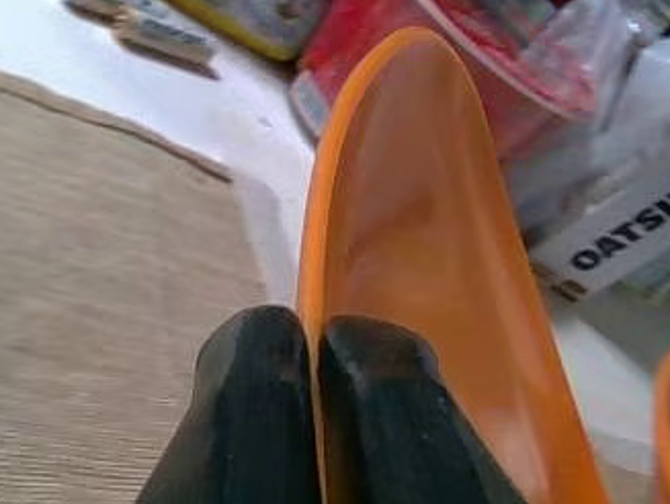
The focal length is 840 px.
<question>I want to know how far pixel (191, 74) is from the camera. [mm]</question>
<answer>368</answer>
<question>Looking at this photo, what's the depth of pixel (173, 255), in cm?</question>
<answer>26.8</answer>
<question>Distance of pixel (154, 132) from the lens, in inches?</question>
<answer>12.2</answer>
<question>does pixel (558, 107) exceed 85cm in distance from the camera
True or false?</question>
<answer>False</answer>
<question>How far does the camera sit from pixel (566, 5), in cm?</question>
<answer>44.0</answer>
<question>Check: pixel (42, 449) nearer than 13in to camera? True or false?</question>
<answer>True</answer>
